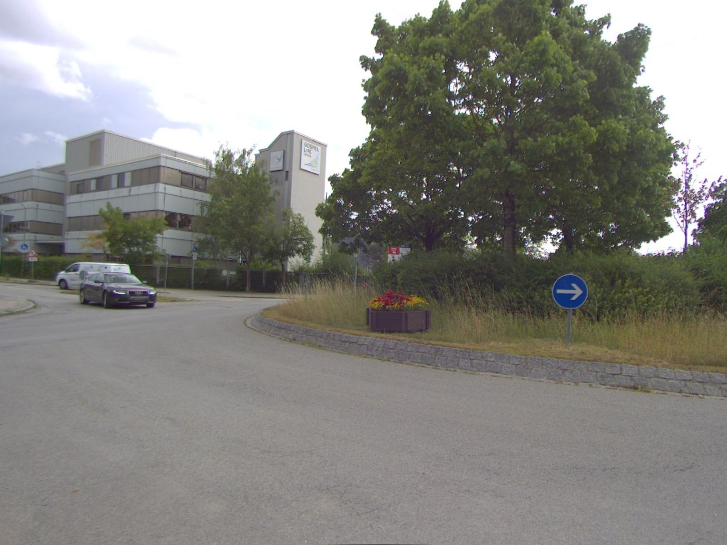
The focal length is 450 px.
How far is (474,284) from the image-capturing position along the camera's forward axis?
11.0 meters

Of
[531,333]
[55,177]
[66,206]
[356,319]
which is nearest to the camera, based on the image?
[531,333]

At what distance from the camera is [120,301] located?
19086 millimetres

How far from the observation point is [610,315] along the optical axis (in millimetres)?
9516

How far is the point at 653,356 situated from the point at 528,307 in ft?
12.1

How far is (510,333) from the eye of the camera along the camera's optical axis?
8.13 meters

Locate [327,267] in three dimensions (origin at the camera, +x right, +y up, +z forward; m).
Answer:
(-2.85, 0.36, 36.00)

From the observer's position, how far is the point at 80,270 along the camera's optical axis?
2815 centimetres

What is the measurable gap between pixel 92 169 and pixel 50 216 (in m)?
18.9

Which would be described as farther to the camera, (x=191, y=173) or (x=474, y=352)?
(x=191, y=173)

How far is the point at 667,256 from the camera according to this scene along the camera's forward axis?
11710 millimetres

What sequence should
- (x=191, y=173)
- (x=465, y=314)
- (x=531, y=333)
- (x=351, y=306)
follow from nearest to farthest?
(x=531, y=333) < (x=465, y=314) < (x=351, y=306) < (x=191, y=173)

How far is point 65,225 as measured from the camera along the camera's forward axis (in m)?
58.1

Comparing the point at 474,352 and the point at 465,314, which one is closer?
the point at 474,352

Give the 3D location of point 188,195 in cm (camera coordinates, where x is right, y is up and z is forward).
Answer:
(-1878, 800, 4899)

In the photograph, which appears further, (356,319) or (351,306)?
(351,306)

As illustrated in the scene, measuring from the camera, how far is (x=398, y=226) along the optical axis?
57.0ft

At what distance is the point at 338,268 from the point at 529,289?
26.9 m

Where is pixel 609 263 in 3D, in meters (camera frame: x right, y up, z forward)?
(5.69, 0.21, 10.13)

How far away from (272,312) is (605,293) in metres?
7.83

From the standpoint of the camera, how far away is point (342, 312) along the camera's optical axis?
34.9 ft

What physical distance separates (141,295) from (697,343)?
59.8 feet

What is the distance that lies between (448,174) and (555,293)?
5.38 metres
